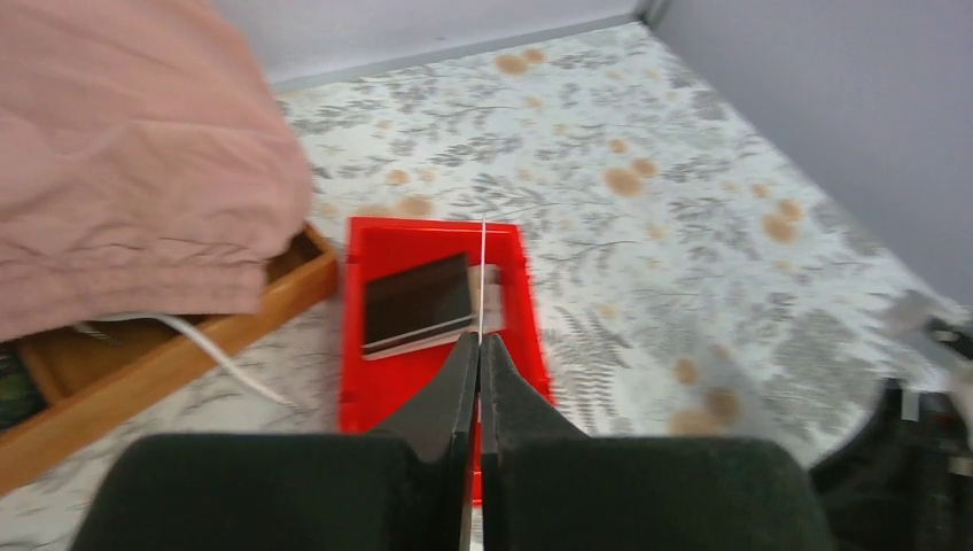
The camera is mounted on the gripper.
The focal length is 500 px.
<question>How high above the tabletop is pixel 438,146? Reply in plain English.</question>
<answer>Pixel 438,146 is 0 mm above the tabletop.</answer>
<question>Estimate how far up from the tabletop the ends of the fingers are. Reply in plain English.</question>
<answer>The tool tip's height over the tabletop is 212 mm.</answer>
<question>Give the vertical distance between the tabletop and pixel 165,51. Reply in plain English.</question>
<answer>Measured up from the tabletop, pixel 165,51 is at 125 mm.</answer>
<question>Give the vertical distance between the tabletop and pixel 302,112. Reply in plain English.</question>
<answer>Pixel 302,112 is 0 mm above the tabletop.</answer>
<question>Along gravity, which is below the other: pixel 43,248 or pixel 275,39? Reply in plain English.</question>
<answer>The one that's lower is pixel 275,39.</answer>
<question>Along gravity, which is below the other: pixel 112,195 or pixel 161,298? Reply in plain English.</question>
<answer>The one that's lower is pixel 161,298.</answer>
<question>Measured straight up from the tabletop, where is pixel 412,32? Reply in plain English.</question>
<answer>Pixel 412,32 is 24 mm above the tabletop.</answer>
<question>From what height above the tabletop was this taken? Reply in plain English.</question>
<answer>The lens's height over the tabletop is 346 mm.</answer>
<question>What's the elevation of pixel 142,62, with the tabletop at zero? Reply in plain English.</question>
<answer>Relative to the tabletop, the height of pixel 142,62 is 124 mm.</answer>
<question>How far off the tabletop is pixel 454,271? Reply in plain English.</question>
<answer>Relative to the tabletop, the height of pixel 454,271 is 56 mm.</answer>
